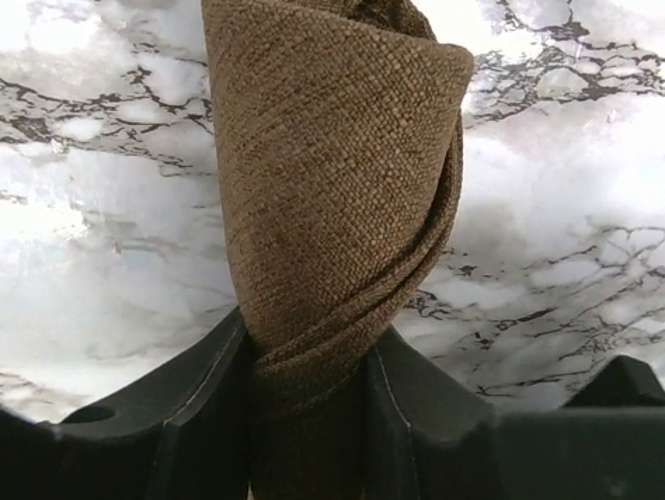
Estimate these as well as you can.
What's the depth to the cloth at pixel [328, 139]?
=> I'd say 96 millimeters.
What's the depth to point [354, 381]?
=> I'd say 114 millimeters.
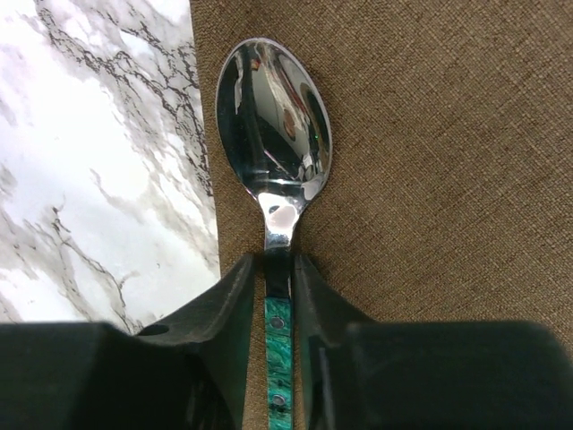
What's the depth to the handle at pixel [279, 296]?
=> I'd say 146 millimeters.
What's the depth to point [277, 163]?
=> I'd say 126 millimeters.
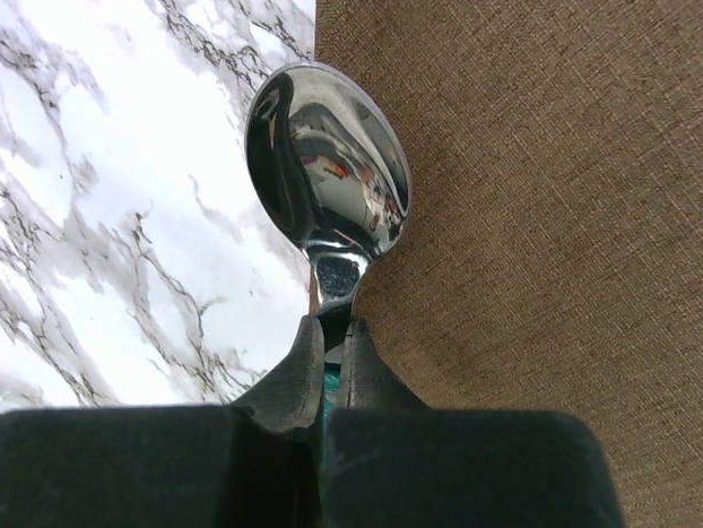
What's the depth to point [58, 345]?
=> I'd say 263 millimeters.
What's the depth to point [493, 37]?
=> I'd say 133 millimeters.
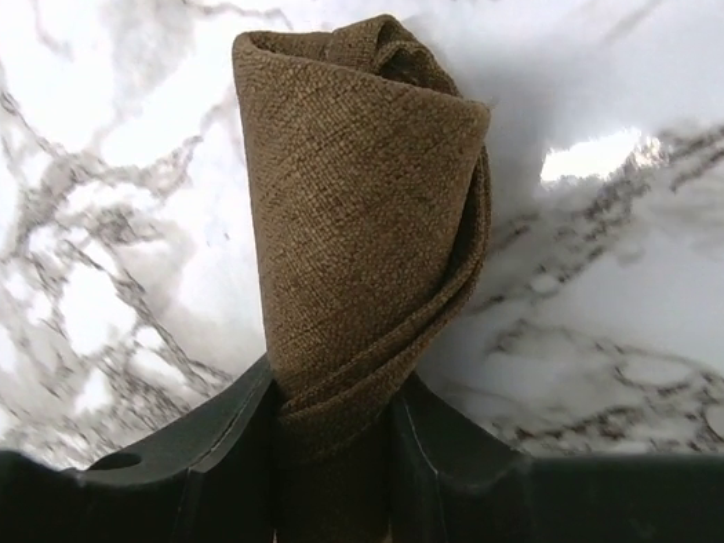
What's the depth to the napkin at pixel [355, 203]?
=> I'd say 95 millimeters.
What's the depth to point [723, 445]?
=> I'd say 114 millimeters.
